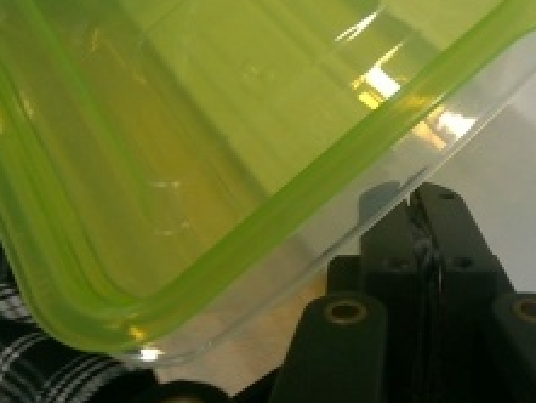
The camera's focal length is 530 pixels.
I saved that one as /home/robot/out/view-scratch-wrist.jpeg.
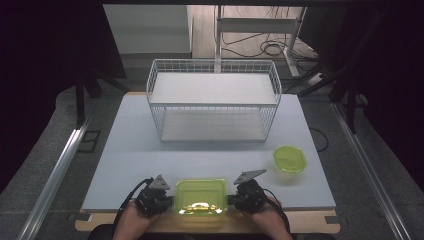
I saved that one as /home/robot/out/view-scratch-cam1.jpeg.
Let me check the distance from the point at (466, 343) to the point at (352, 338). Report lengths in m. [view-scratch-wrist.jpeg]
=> 0.021 m
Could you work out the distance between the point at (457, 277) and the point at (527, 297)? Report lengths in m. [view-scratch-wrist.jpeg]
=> 0.010 m
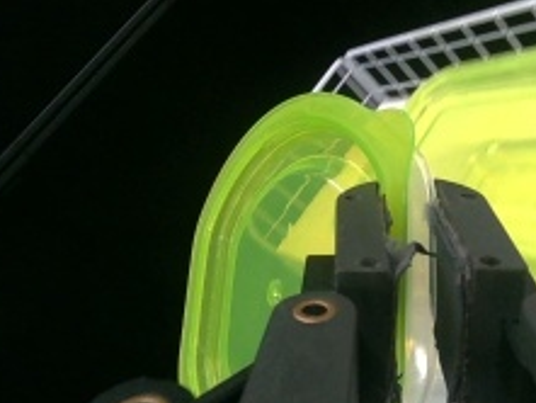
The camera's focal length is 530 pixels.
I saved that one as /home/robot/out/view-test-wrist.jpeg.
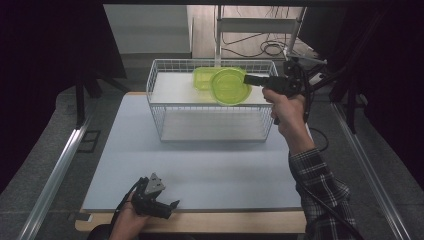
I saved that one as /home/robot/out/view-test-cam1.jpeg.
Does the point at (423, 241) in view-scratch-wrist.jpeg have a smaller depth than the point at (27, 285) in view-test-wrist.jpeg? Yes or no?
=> yes
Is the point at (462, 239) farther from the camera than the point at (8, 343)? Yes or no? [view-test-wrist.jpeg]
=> no
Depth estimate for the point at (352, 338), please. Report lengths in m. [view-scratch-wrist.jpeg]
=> 0.066 m
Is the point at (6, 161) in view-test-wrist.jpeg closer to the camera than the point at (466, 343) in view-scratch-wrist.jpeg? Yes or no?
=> no
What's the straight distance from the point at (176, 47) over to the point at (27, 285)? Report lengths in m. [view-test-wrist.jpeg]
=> 0.567 m
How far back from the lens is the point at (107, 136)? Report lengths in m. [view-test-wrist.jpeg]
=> 1.153 m
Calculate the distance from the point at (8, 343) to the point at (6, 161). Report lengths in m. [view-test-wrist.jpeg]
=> 0.356 m
